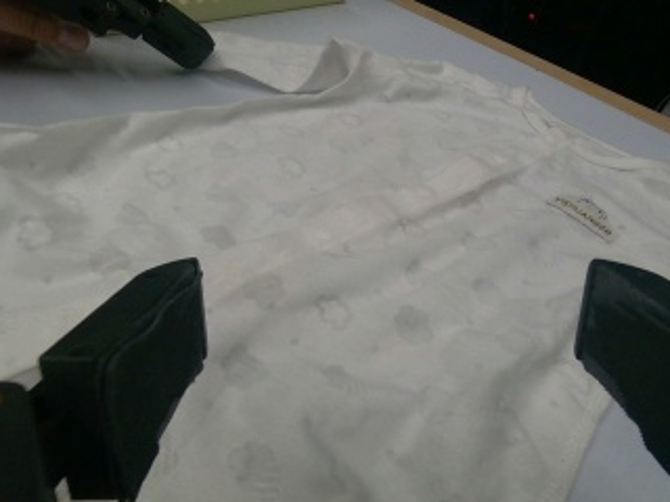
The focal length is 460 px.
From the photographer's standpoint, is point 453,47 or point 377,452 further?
point 453,47

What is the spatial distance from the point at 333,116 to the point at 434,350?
7.17 inches

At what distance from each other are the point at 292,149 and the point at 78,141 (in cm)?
10.9

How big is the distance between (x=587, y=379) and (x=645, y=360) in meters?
0.124

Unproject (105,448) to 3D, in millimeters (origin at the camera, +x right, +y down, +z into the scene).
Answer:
(-30, 26, 61)

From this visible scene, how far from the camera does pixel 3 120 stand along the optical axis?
25.5 cm

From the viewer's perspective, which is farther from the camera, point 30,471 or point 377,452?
point 377,452

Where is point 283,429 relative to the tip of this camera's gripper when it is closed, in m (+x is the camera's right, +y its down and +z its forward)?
(-0.029, 0.052, 0.037)

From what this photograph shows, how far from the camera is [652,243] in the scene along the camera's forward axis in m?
0.247

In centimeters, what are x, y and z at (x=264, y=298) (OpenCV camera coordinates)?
(-2.8, 1.9, 18.2)

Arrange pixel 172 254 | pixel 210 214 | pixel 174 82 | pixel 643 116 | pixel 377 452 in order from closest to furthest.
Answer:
pixel 377 452 < pixel 172 254 < pixel 210 214 < pixel 174 82 < pixel 643 116

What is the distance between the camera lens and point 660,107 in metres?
1.434

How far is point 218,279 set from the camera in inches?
7.09

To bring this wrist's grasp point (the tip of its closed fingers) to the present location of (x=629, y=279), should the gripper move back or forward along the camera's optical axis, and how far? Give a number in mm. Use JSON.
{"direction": "back", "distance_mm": 34}

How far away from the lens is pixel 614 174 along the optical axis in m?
0.300

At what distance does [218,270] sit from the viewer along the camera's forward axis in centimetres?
18.3

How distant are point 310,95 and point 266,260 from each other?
0.166 metres

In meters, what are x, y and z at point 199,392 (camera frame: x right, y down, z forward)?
(-0.045, 0.048, 0.155)

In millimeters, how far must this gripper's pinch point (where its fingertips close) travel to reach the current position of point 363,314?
76

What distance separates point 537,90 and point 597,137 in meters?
0.076

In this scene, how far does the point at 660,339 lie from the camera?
68 mm

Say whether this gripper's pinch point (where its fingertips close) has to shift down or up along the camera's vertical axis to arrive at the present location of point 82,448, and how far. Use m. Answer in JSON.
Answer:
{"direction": "down", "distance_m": 0.020}

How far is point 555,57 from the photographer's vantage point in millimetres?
1589

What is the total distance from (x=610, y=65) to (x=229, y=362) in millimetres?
1721

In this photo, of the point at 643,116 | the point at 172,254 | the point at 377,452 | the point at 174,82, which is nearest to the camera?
the point at 377,452

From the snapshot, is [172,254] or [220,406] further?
[172,254]

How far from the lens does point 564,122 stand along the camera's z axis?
0.350m
